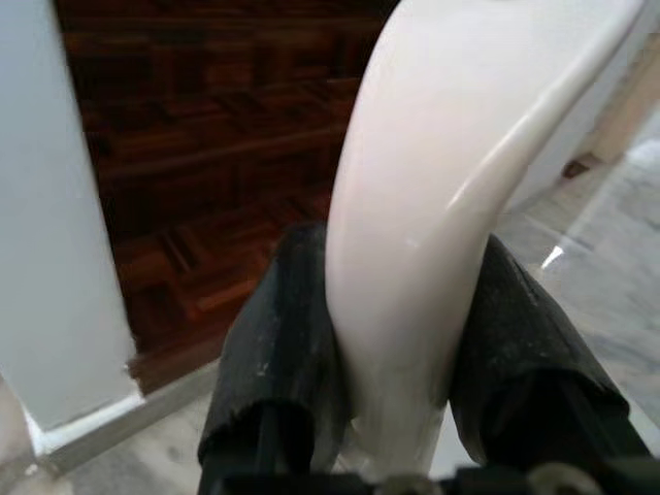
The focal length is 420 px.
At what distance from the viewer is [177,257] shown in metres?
0.819

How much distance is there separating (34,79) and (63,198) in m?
0.122

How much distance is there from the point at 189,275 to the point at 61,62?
0.502 metres

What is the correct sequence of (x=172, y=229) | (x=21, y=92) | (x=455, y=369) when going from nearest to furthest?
(x=455, y=369)
(x=21, y=92)
(x=172, y=229)

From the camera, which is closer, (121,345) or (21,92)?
(21,92)

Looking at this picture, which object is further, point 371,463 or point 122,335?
point 122,335

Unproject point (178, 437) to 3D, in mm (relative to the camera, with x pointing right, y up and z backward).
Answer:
(-287, -371, -790)

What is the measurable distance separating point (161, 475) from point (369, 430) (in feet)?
2.716

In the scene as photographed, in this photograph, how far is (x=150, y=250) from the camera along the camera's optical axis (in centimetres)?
81.3

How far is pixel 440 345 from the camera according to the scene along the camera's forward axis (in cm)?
6.2

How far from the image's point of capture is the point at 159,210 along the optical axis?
0.820 meters

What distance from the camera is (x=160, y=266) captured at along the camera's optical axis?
2.612ft

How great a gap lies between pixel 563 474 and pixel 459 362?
2.9cm

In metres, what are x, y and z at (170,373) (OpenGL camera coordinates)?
(-0.281, -0.232, -0.733)

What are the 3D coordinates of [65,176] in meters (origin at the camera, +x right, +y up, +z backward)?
(-0.259, 0.064, -0.407)

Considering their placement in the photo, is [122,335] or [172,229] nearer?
[122,335]

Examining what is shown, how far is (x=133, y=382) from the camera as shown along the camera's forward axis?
693 mm

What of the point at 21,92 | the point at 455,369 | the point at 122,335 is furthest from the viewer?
the point at 122,335

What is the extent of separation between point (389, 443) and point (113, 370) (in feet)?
2.230

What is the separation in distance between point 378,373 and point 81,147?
0.435 metres

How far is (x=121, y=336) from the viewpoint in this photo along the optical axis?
23.75 inches

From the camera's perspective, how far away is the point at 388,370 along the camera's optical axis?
63mm

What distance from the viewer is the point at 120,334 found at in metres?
0.598
